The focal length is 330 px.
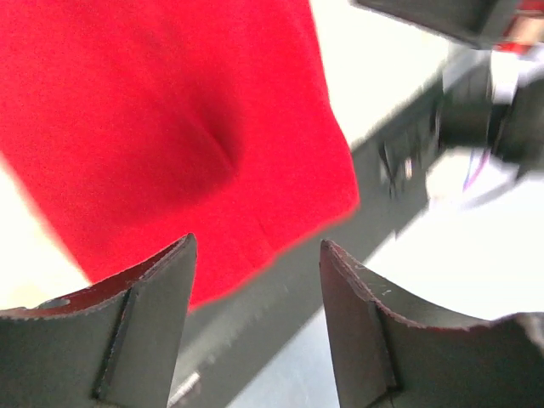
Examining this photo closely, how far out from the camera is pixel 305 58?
0.261 m

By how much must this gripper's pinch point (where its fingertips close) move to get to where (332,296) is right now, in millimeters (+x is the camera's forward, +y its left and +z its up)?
(-30, -28, -15)

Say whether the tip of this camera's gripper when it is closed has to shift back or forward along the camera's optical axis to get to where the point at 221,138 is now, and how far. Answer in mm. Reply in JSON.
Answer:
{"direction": "forward", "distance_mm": 90}

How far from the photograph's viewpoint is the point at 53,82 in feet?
0.592

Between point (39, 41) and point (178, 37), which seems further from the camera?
point (178, 37)

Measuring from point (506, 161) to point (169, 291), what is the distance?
31.8 centimetres

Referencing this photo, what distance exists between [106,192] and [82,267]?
0.166 feet

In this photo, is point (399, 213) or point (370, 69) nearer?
point (370, 69)

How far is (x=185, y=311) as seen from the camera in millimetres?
134

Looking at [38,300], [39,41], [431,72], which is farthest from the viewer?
[431,72]

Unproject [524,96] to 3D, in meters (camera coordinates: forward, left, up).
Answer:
(0.283, -0.218, 0.094)

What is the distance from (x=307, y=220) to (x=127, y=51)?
0.608 feet

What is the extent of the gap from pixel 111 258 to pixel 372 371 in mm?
193

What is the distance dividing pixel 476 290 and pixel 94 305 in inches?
23.33

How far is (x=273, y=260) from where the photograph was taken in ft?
0.953

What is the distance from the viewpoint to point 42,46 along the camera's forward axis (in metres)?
0.174

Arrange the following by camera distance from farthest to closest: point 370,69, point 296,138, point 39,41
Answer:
point 370,69
point 296,138
point 39,41

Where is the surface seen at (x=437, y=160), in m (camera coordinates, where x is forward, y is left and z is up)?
(0.381, -0.192, 0.053)

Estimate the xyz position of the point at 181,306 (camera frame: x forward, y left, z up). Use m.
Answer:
(0.127, 0.034, -0.038)

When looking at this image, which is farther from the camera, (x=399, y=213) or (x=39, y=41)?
(x=399, y=213)

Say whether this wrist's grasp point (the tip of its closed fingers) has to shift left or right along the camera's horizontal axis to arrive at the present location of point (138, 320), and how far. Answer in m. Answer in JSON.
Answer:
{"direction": "left", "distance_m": 0.029}

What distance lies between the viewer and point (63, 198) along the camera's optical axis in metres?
0.196

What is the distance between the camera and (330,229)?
1.050ft

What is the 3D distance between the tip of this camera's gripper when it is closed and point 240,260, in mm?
122

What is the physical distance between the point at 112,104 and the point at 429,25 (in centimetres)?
17.7

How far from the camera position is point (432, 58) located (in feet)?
1.146

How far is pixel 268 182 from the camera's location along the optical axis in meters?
0.268
